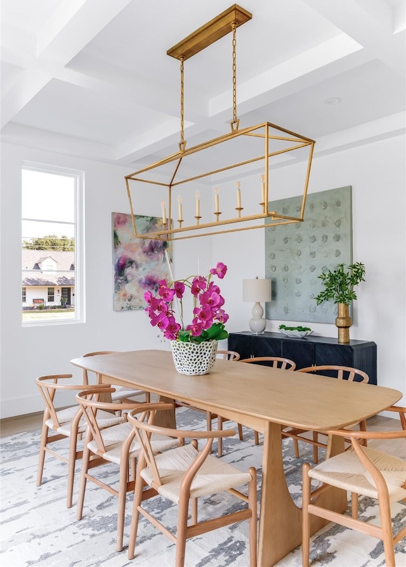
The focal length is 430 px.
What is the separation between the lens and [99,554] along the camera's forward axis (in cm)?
207

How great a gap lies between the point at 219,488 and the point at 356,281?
299 cm

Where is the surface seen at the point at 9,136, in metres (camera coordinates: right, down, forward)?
(-1.90, -1.45, 4.26)

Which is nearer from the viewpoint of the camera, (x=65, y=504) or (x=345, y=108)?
(x=65, y=504)

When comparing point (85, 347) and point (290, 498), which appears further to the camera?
point (85, 347)

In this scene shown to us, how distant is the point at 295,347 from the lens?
179 inches

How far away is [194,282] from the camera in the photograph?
272 centimetres

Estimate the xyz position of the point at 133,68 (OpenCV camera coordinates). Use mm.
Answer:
(-508, -1574, 3174)

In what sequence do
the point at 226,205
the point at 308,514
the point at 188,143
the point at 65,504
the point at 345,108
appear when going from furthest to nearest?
the point at 226,205, the point at 188,143, the point at 345,108, the point at 65,504, the point at 308,514

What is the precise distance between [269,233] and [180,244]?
122 cm

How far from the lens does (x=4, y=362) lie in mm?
4312

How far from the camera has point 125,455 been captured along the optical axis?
6.99 feet

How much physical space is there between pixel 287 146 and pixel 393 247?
1627mm

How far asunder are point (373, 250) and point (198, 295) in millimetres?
2481

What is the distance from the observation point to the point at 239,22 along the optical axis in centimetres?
257

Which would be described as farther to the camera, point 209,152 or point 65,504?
point 209,152

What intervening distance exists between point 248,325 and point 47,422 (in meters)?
3.43

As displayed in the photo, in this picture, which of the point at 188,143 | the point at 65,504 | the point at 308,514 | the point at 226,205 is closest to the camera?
the point at 308,514

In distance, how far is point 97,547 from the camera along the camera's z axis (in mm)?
2127

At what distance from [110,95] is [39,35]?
64 cm

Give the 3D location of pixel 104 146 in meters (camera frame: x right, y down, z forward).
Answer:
(-1.12, -1.56, 4.93)

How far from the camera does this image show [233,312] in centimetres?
605

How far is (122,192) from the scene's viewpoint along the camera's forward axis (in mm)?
5250
